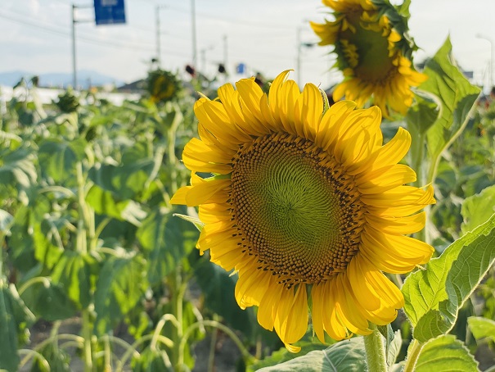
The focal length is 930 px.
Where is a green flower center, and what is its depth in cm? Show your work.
Position in the image: (294, 209)
Opposite edges: (255, 140), (332, 274)
Size in the image = √((332 - 255)² + (274 - 140)²) = 155 px
True size ≈ 11.6 cm
Distance = focal length × true size / size in the image = 930 × 11.6 / 155 = 69.6 cm
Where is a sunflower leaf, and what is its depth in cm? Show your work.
Position in the image: (450, 102)
Opposite edges: (430, 180), (448, 38)
Size in the image = √((448 - 430)² + (180 - 38)²) = 143 px
True size ≈ 13.5 cm
Distance = focal length × true size / size in the image = 930 × 13.5 / 143 = 87.8 cm
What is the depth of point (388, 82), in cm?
98.0
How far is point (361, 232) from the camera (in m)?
0.683
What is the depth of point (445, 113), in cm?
87.5
